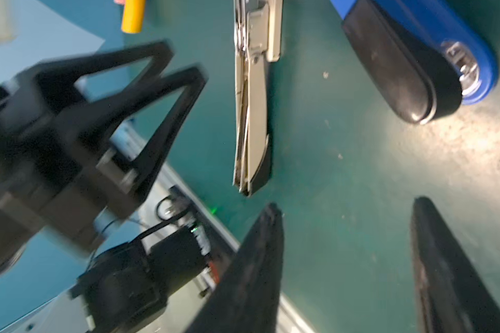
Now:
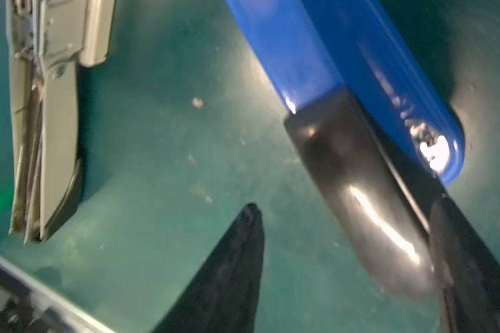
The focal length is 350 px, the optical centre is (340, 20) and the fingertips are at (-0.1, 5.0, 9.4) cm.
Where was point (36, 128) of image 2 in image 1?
[245, 102]
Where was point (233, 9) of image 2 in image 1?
out of view
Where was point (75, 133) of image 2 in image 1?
[265, 108]
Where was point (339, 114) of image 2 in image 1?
[362, 8]
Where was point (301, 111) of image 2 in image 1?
[345, 18]
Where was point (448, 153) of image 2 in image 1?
[479, 66]
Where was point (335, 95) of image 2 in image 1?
[358, 0]
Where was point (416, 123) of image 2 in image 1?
[450, 43]
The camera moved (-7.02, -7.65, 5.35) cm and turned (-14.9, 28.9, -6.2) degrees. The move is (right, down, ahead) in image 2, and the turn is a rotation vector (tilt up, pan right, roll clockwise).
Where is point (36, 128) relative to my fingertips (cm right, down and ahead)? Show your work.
Match in image 1: (245, 102)
Lens distortion: small
Corrected for the turn = (245, 102) rotated by (14.9, -28.9, 6.2) degrees = (1, -6)
Disparity in y = -6 - 128 = -134 px
Pixels from centre = -6 - 20 = -26 px
Depth = (focal length · move down - pixels from centre · move ahead) / disparity = (350 · (-7.65) - (-26) · 5.35) / (-134) = (-2677.5 - (-139.1)) / (-134) = -2538.4 / (-134) = 18.9 cm
Right of the camera ≈ -16.5 cm
Down from the camera ≈ 5.5 cm
From the fingertips = (right, down, depth) - fingertips = (-16.5, 5.5, 18.9) - (-0.1, 5.0, 9.4) = (-16.4, 0.5, 9.5) cm
Between the fingers? no
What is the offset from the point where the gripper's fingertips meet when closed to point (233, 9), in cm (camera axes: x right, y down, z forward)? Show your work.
Match in image 1: out of view, so can't triangulate
Estimated depth ≈ 10.5 cm
Right of the camera = (x - centre x) · depth / focal length = (233 - 340) · 10.5 / 350 = -3.2 cm
Down from the camera = (y - centre y) · depth / focal length = (9 - 20) · 10.5 / 350 = -0.3 cm
From the fingertips = (right, down, depth) - fingertips = (-3.2, -0.3, 10.5) - (-0.1, 5.0, 9.4) = (-3.1, -5.3, 1.1) cm
Between the fingers? no
